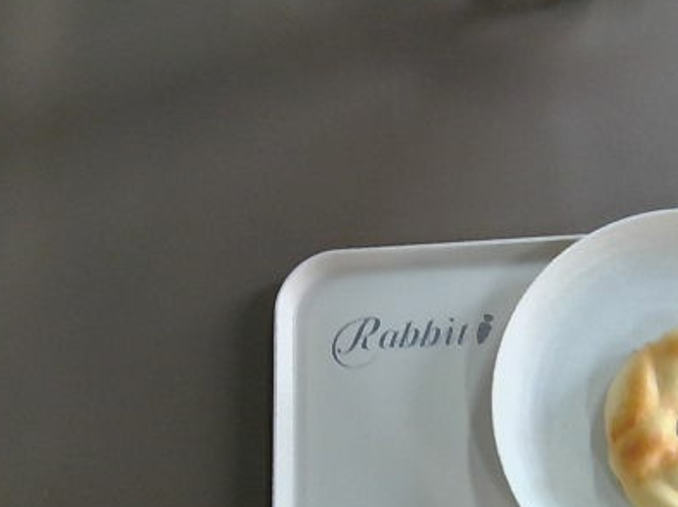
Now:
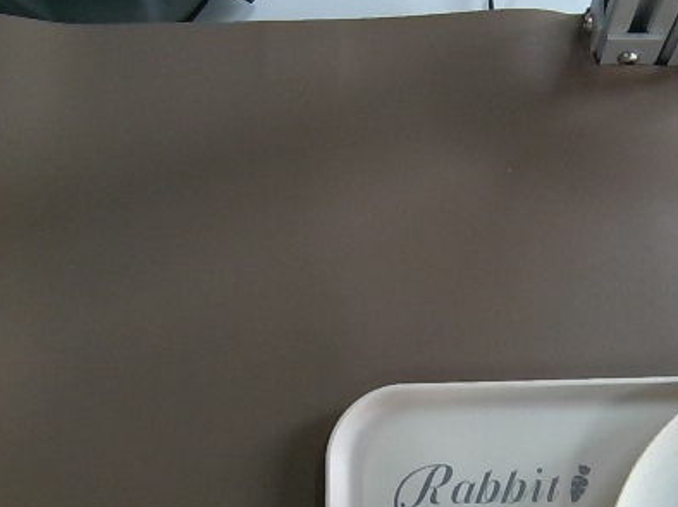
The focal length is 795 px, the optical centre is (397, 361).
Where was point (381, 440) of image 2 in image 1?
[320, 300]
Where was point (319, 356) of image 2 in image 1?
[271, 236]
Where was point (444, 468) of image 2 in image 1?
[373, 320]
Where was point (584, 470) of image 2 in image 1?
[488, 317]
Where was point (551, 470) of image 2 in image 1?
[461, 318]
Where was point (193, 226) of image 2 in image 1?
[169, 137]
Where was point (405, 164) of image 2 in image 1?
[343, 80]
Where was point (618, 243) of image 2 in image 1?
[519, 136]
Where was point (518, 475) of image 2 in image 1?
[434, 323]
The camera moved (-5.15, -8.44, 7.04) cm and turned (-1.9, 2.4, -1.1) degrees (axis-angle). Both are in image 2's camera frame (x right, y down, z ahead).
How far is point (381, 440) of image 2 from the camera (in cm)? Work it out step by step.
Match in image 1: (320, 300)
Lens distortion: small
With the camera's turn undone = (320, 300) rotated by (1.9, -2.4, 1.1) degrees = (287, 271)
Parallax in y = 271 − 440 = -169 px
Pixels from centre = 271 − 361 = -90 px
Depth = (focal length × move down − pixels from centre × move ahead) ÷ parallax = (795 × (-8.44) − (-90) × 7.04) ÷ (-169) = (-6709.8 − (-633.6)) ÷ (-169) = -6076.2 ÷ (-169) = 36.0 cm
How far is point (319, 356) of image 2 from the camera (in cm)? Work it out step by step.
Match in image 1: (271, 236)
Lens distortion: small
With the camera's turn undone = (271, 236) rotated by (1.9, -2.4, 1.1) degrees = (238, 205)
Parallax in y = 205 − 356 = -151 px
Pixels from centre = 205 − 361 = -156 px
Depth = (focal length × move down − pixels from centre × move ahead) ÷ parallax = (795 × (-8.44) − (-156) × 7.04) ÷ (-151) = (-6709.8 − (-1098.24)) ÷ (-151) = -5611.56 ÷ (-151) = 37.2 cm
